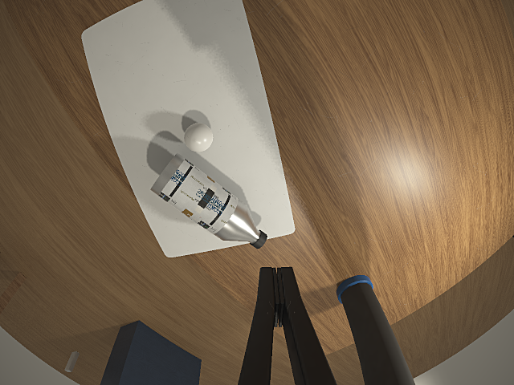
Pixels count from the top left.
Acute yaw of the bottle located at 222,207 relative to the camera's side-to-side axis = 42°
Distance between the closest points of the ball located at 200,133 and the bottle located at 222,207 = 0.016 meters
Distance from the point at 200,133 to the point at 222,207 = 0.110 meters
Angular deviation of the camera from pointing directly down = 26°
